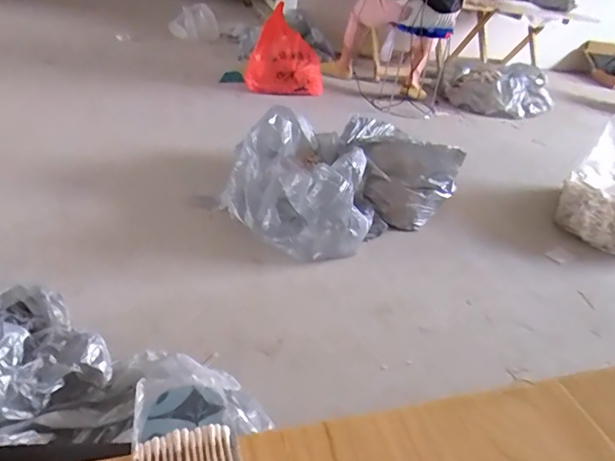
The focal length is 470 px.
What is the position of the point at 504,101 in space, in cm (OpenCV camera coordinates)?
(108.4, -71.0, 259.5)

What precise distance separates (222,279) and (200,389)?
102.1 cm

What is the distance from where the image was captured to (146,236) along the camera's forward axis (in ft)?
5.105

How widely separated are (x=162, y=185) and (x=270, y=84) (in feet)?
3.680

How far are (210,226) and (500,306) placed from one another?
2.831 feet

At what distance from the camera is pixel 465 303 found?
1239mm

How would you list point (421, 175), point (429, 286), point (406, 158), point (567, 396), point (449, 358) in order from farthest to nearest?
point (406, 158), point (421, 175), point (429, 286), point (449, 358), point (567, 396)

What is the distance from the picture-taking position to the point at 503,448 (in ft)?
1.030

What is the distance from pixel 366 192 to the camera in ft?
4.908

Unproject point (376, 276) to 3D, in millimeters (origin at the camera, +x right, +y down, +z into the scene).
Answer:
(191, 129, 1305)

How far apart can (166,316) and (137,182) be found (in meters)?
0.617

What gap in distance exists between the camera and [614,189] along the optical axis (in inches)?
61.57

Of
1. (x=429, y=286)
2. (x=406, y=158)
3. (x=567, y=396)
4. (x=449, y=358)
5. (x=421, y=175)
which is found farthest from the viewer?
(x=406, y=158)

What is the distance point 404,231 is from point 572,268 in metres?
0.496

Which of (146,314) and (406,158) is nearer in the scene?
(146,314)

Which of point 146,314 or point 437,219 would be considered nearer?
point 146,314

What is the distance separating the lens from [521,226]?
5.588ft

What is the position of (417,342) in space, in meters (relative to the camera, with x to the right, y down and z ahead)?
(0.251, 0.255, 1.076)

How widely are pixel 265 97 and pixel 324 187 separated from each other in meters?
1.395

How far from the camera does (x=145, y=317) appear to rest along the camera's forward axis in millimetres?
1357

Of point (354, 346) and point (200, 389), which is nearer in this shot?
point (200, 389)

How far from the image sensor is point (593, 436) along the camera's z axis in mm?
331

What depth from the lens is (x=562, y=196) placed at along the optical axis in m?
1.642
